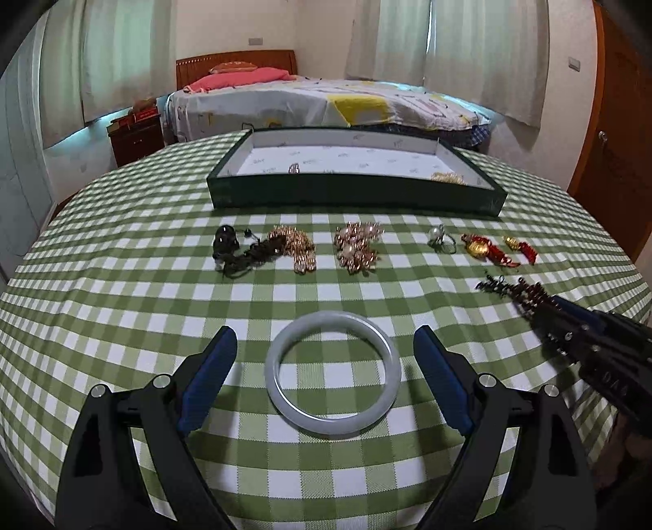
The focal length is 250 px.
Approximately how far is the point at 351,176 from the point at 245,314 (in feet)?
0.494

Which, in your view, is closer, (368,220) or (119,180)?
(368,220)

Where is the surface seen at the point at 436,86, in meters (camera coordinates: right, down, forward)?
(0.796, -1.278, 1.353)

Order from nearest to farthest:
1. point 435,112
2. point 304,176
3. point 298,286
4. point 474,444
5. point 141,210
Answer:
1. point 474,444
2. point 298,286
3. point 304,176
4. point 141,210
5. point 435,112

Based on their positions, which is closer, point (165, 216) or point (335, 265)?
point (335, 265)

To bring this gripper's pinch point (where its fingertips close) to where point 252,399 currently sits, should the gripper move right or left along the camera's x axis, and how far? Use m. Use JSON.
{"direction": "left", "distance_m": 0.037}

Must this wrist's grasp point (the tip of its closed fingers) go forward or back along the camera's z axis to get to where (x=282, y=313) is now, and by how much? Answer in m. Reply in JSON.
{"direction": "forward", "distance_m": 0.019}

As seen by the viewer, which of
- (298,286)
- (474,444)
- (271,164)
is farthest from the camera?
(271,164)

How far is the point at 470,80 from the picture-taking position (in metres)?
1.118

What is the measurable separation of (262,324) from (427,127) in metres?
0.981

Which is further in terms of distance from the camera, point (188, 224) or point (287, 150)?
point (287, 150)

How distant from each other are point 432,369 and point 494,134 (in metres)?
1.878

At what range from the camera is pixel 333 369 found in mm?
124

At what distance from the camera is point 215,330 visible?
13.7 cm

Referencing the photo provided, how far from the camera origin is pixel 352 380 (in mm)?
120

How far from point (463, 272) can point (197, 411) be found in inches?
7.77

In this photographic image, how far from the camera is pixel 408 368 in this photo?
0.407 ft

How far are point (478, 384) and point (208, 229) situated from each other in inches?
8.91

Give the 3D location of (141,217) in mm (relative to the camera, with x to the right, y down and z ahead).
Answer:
(-212, -53, 228)

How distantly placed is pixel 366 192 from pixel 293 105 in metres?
0.535

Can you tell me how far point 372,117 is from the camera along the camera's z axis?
2.010 feet

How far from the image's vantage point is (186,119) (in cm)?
127.5

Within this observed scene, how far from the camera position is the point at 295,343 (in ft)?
0.441

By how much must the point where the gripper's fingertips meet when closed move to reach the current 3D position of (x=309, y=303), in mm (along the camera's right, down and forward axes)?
(-10, -10, 26)

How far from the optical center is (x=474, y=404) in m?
0.060

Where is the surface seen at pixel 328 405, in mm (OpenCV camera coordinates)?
(1, 69, 109)

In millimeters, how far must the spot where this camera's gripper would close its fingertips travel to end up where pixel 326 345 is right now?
12
